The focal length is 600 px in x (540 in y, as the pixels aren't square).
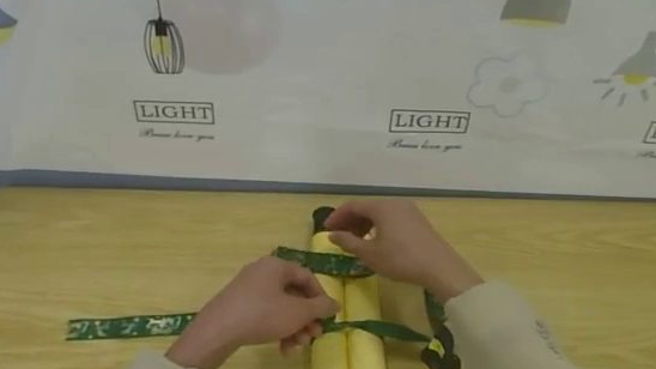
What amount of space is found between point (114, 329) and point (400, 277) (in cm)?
30.1

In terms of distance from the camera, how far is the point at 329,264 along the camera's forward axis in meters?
0.63

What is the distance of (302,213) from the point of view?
74.1 cm

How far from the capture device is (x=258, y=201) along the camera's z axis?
760 mm

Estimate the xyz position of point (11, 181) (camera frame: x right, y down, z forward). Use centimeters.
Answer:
(-40.6, -0.3, 74.9)

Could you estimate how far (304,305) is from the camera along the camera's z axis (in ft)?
1.60

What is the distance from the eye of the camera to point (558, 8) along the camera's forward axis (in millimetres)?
607

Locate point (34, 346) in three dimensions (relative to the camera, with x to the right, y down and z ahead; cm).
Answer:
(-29.5, 18.0, 59.1)

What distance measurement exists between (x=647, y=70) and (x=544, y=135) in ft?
0.42

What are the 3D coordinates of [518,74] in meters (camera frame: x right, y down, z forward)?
(0.207, -0.133, 0.663)

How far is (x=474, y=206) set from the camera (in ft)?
2.54

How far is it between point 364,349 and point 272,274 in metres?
0.15

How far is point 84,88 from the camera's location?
2.150ft

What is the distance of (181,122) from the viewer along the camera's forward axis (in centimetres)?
68.9

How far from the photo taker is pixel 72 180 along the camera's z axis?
0.76 metres

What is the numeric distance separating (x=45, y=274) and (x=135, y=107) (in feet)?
0.75
